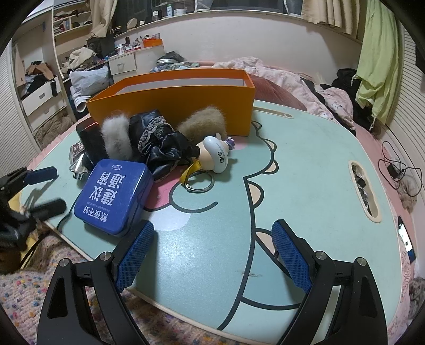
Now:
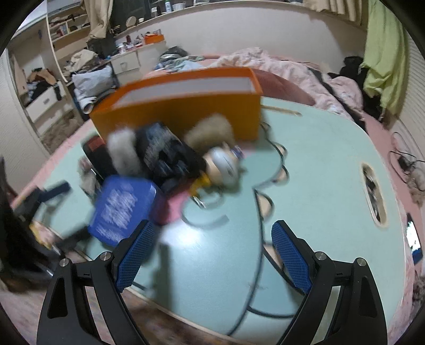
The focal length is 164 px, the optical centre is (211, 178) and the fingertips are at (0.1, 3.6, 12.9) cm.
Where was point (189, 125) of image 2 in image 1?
[184, 117]
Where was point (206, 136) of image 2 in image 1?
[199, 125]
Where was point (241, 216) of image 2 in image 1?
[232, 202]
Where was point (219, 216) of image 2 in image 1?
[210, 203]
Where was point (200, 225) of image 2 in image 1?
[190, 211]
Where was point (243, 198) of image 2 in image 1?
[234, 186]
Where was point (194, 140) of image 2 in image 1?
[187, 129]
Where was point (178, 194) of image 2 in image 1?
[168, 181]
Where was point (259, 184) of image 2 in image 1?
[250, 175]
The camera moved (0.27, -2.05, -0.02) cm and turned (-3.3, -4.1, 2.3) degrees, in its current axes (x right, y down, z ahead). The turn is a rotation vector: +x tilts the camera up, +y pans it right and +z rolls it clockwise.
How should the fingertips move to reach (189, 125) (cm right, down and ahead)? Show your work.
Match in image 1: (184, 117)
Lens distortion: too large to triangulate
Estimated depth ≈ 18.2 cm
Right of the camera ≈ -2.5 cm
Down from the camera ≈ -6.1 cm
Offset = (right, down, depth) - fingertips = (-2.5, -6.1, 18.2) - (0.1, 3.6, 12.9) = (-2.6, -9.7, 5.3) cm
Would closing now pinch that exact spot? no
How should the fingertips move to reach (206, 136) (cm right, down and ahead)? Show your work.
Match in image 1: (199, 125)
Lens distortion: small
Without the rotation = (199, 125) rotated by (3.3, 4.1, -2.3) degrees = (208, 115)
Disparity in y = 115 - 136 = -21 px
Pixels from centre = 115 - 178 = -63 px
Depth = (focal length × move down - pixels from centre × move ahead) / disparity = (164 × (-2.05) - (-63) × (-0.02)) / (-21) = (-336.2 - 1.26) / (-21) = -337.46 / (-21) = 16.1 cm
Right of the camera = (x - centre x) × depth / focal length = (206 - 211) × 16.1 / 164 = -0.5 cm
Down from the camera = (y - centre y) × depth / focal length = (136 - 178) × 16.1 / 164 = -4.1 cm
Offset = (right, down, depth) - fingertips = (-0.5, -4.1, 16.1) - (0.1, 3.6, 12.9) = (-0.6, -7.7, 3.2) cm
Would closing now pinch that exact spot? no
